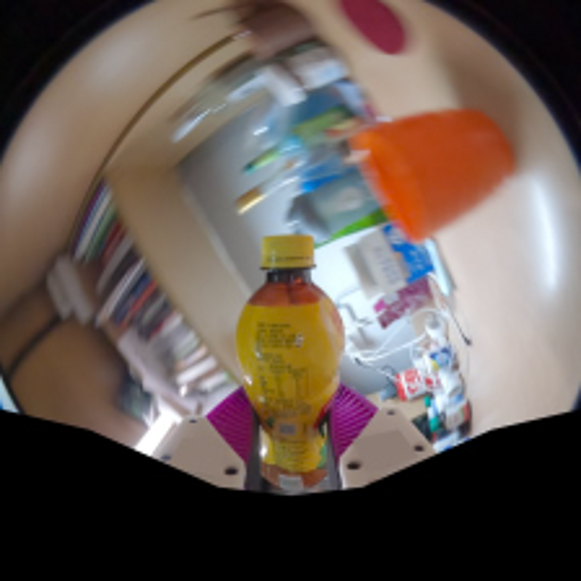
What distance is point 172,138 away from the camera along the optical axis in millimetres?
380

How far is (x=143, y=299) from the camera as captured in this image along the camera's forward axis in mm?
435

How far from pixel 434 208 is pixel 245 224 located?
2.165 feet

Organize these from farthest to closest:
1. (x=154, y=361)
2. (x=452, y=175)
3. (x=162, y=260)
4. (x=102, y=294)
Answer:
(x=154, y=361) > (x=102, y=294) > (x=162, y=260) > (x=452, y=175)

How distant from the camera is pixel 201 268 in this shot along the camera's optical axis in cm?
49.2

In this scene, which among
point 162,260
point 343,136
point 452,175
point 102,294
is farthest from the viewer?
point 102,294

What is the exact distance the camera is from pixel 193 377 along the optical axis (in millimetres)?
496

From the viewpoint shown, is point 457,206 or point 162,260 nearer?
point 457,206

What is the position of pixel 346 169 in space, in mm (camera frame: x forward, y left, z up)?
(335, -91, 200)

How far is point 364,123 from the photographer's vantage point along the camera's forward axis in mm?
279

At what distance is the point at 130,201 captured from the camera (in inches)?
13.77

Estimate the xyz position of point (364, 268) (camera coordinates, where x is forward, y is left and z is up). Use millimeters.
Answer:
(444, -147, 42)

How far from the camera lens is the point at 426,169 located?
0.080 m

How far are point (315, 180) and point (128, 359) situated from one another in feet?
2.100

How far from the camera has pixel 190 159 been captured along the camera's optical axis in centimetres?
61.8

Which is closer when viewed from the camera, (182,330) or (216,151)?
(182,330)

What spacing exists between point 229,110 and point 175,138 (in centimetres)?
15.3

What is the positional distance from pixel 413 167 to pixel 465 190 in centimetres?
3.4

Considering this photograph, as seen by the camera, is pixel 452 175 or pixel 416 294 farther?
pixel 416 294

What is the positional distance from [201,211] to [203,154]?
0.657 ft

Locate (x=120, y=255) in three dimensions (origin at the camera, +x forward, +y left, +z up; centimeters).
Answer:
(39.6, 38.4, 7.6)

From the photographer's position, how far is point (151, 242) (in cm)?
37.6

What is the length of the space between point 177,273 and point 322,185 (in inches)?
12.69
